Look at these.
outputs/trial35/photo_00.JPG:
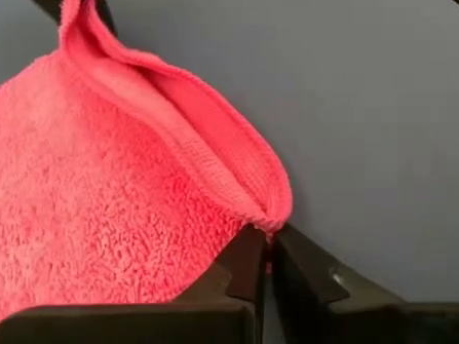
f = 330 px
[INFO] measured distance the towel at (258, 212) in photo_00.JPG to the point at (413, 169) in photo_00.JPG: 5 cm
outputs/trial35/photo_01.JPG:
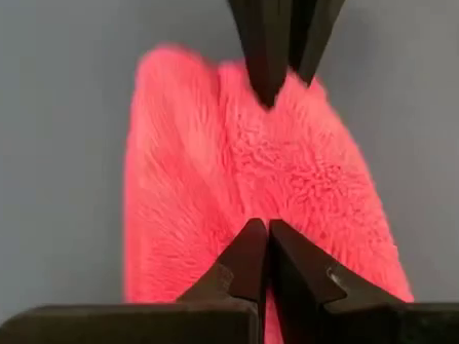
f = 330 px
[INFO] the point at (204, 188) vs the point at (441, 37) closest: the point at (204, 188)
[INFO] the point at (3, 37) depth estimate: 16 cm
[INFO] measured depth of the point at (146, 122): 13 cm
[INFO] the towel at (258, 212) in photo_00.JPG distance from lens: 11 cm
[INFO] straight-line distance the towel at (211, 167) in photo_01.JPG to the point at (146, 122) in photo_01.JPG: 3 cm
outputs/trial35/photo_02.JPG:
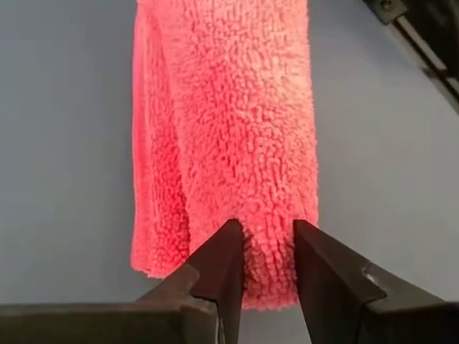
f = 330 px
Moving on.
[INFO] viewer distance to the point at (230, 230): 10 cm
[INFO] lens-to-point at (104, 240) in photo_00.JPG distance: 13 cm
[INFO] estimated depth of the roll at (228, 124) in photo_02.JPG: 11 cm
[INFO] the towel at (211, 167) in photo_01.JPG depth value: 13 cm
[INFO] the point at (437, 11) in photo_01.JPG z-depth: 19 cm
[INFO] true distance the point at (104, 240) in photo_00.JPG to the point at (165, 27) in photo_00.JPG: 12 cm
